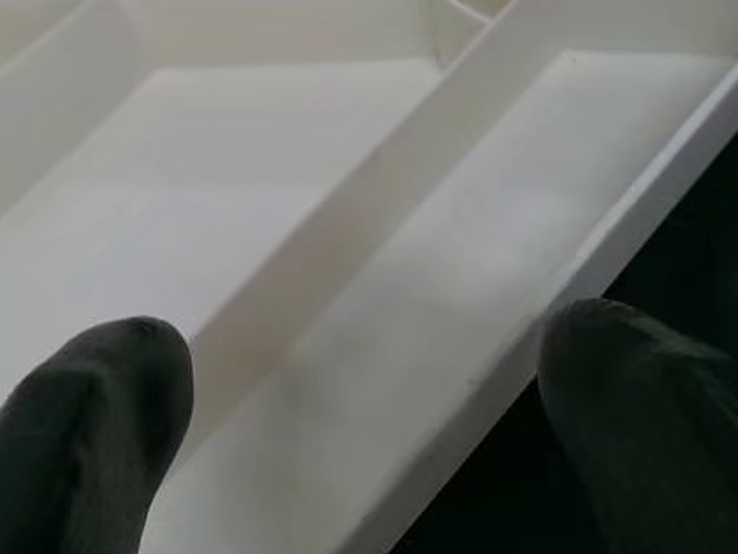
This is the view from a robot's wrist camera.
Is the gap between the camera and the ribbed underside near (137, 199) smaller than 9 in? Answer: yes
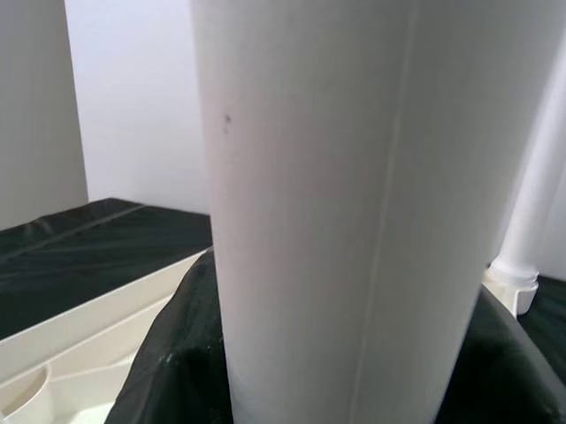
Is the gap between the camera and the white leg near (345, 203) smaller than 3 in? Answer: yes
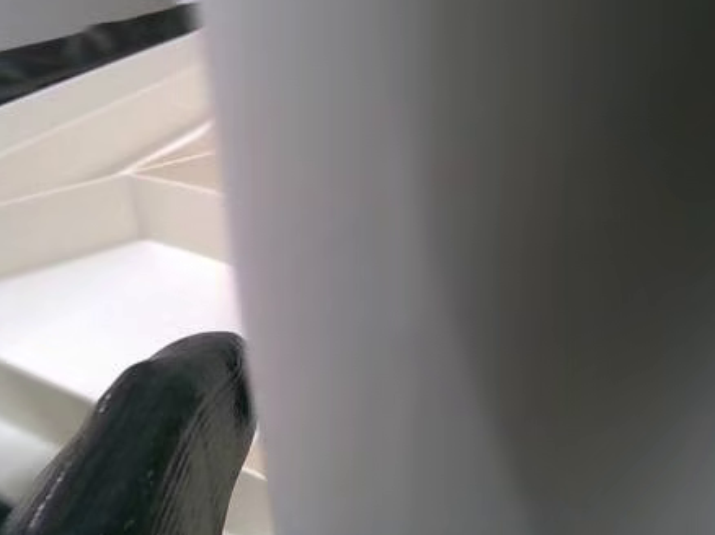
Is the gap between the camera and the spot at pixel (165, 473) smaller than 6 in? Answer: yes
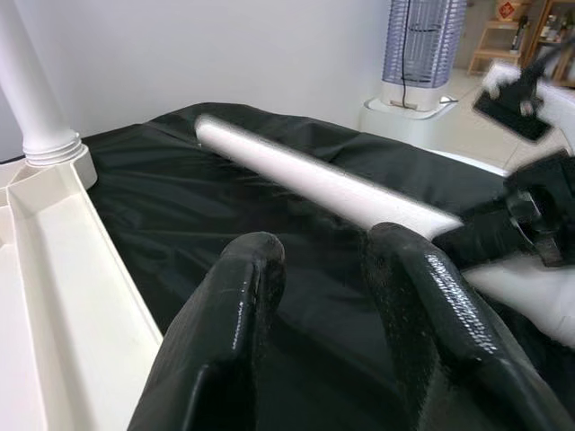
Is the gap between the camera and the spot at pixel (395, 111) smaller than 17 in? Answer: no
